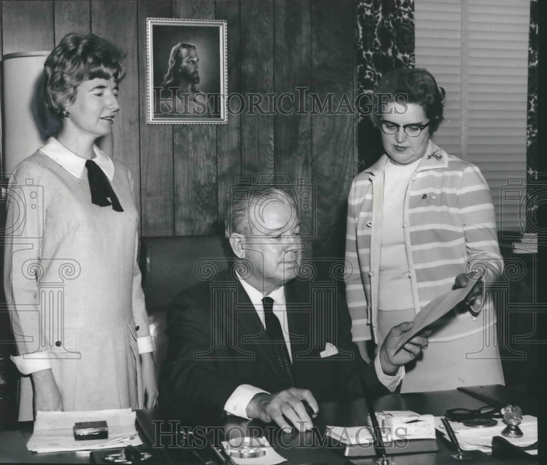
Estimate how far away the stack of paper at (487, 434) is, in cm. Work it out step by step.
Edges: (436, 429), (537, 428)
True span across the line of sight ≈ 23.2 cm
Span in pixels = √((537 - 436)² + (429 - 428)²) = 101 px
Focal length ≈ 660 px
Depth = focal length × true span / span in pixels = 660 × 23.2 / 101 = 151.6 cm
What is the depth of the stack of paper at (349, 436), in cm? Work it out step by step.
Edges: (325, 435), (372, 435)
True span across the line of sight ≈ 10.5 cm
Span in pixels = 372 - 325 = 47 px
Depth = focal length × true span / span in pixels = 660 × 10.5 / 47 = 147.4 cm
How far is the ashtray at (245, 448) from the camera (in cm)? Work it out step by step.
Edges: (226, 447), (265, 447)
True span across the line of sight ≈ 8.5 cm
Span in pixels = 265 - 226 = 39 px
Depth = focal length × true span / span in pixels = 660 × 8.5 / 39 = 143.8 cm
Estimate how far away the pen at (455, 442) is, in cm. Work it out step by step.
Edges: (441, 418), (464, 460)
True span across the line of sight ≈ 10.4 cm
Span in pixels = √((464 - 441)² + (460 - 418)²) = 48 px
Depth = focal length × true span / span in pixels = 660 × 10.4 / 48 = 143.0 cm
